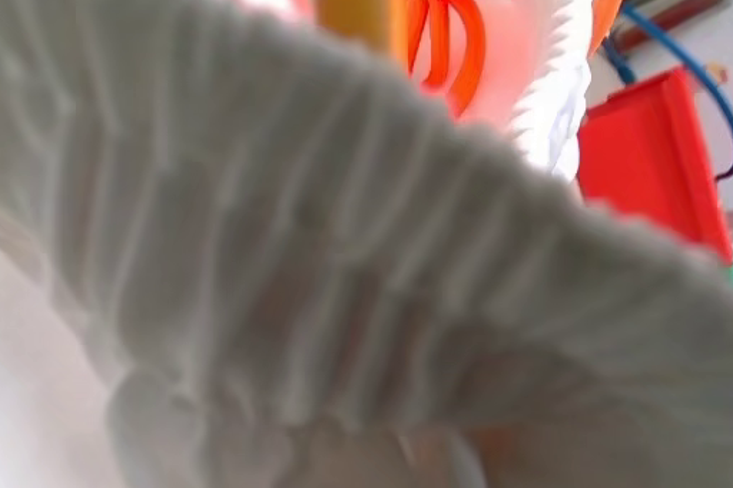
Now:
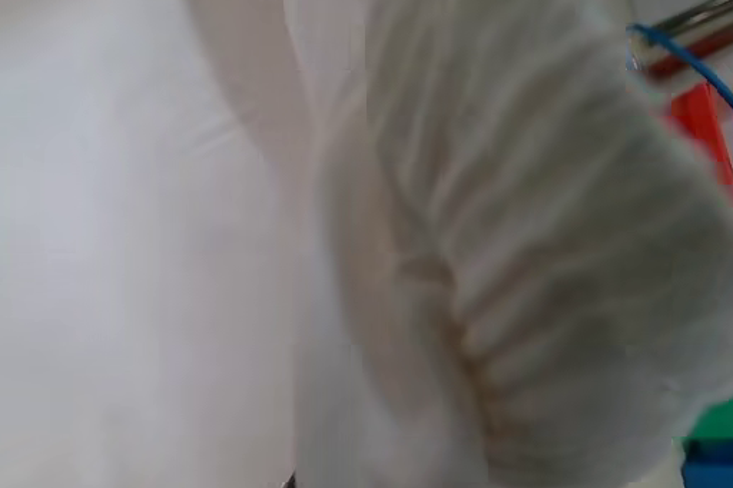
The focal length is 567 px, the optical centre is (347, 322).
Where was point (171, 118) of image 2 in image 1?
hidden
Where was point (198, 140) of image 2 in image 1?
hidden
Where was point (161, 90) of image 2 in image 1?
hidden
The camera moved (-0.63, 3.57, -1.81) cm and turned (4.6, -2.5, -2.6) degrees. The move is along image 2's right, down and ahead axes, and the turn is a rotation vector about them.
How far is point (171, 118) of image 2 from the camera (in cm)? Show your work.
In image 1: hidden, so can't triangulate
Estimated depth: about 15.2 cm
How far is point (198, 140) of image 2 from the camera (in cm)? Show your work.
In image 1: hidden, so can't triangulate
Estimated depth: about 15.7 cm
